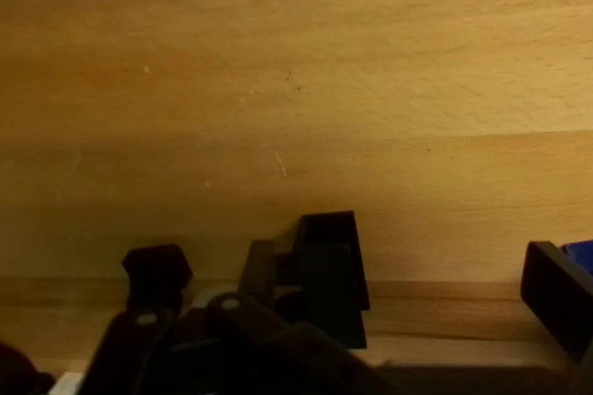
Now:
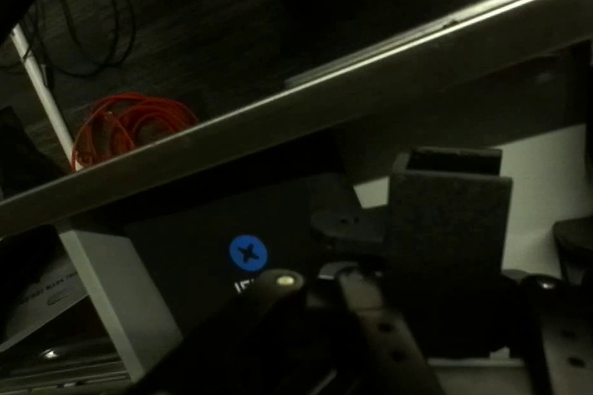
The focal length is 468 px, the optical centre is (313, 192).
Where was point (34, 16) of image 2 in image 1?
out of view
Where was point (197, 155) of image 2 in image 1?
out of view
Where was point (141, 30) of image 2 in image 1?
out of view
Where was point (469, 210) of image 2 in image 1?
moved
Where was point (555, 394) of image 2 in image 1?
on the gripper
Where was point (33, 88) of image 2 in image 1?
out of view
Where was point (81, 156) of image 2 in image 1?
out of view
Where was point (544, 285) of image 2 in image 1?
on the gripper
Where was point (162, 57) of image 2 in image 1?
out of view
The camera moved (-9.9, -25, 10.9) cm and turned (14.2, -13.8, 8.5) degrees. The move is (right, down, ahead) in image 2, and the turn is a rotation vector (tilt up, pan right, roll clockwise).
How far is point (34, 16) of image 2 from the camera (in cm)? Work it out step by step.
Match in image 1: out of view, so can't triangulate
Depth ≈ 127.0 cm
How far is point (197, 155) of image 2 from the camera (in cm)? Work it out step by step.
Match in image 1: out of view, so can't triangulate
Depth ≈ 19.3 cm
